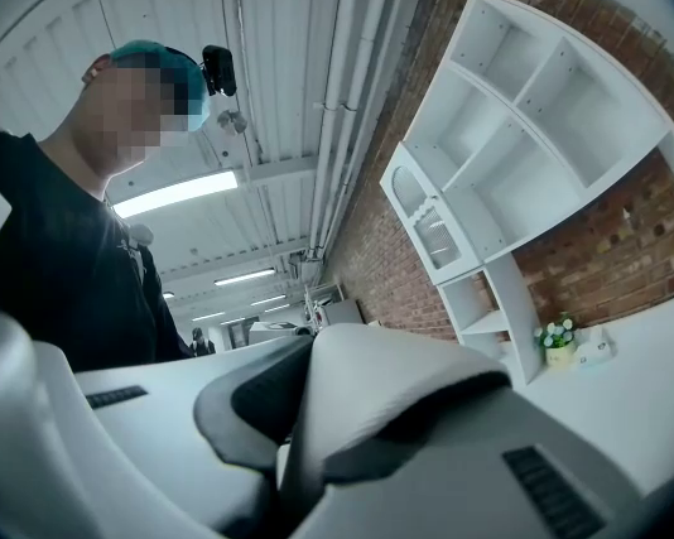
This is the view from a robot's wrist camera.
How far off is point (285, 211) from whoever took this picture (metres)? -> 2.682 metres
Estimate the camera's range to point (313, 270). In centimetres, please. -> 433.1 centimetres
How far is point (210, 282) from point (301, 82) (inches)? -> 155.3 inches
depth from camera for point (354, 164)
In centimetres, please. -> 173.4 centimetres
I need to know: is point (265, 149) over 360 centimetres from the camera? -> no
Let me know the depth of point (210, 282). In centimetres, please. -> 360.8 centimetres
